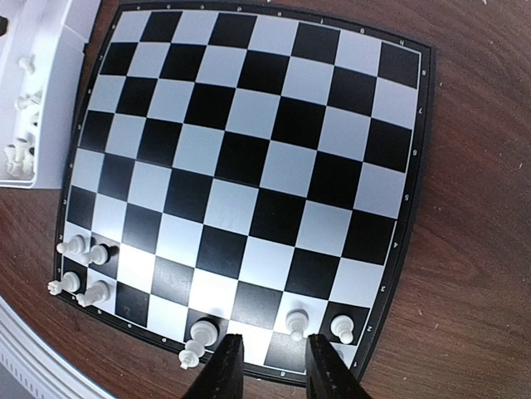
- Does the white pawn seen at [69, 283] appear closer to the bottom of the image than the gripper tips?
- No.
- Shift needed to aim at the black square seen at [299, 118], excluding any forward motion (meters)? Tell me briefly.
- 0.018 m to the right and 0.062 m up.
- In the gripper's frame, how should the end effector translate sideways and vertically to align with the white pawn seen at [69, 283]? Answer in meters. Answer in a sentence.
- The gripper should go 0.170 m to the left and 0.054 m down.
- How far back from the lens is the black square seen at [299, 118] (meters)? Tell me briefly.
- It's 0.182 m away.
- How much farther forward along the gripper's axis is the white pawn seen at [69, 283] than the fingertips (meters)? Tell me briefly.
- The white pawn seen at [69, 283]: 0.080 m.
